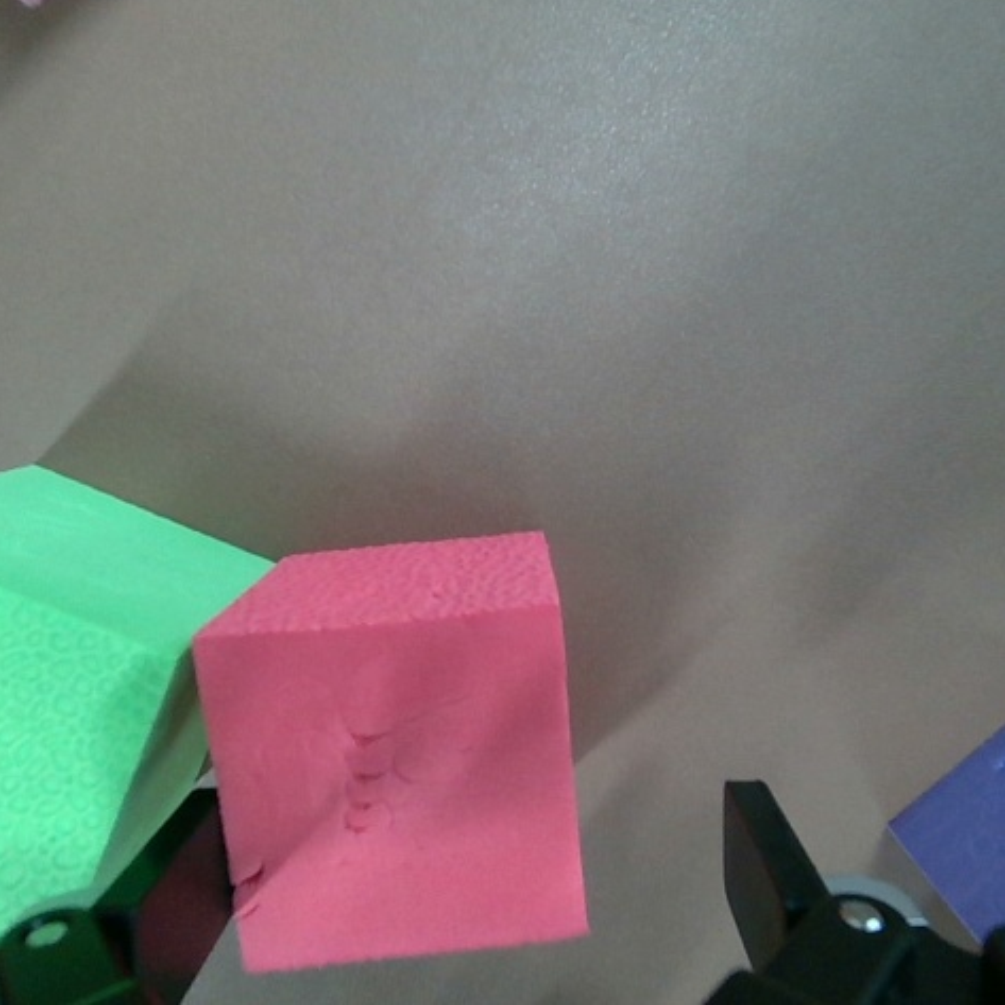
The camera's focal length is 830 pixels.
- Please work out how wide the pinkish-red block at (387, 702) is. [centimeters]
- 5.9 centimetres
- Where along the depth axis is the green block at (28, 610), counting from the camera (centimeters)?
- 12.8 centimetres
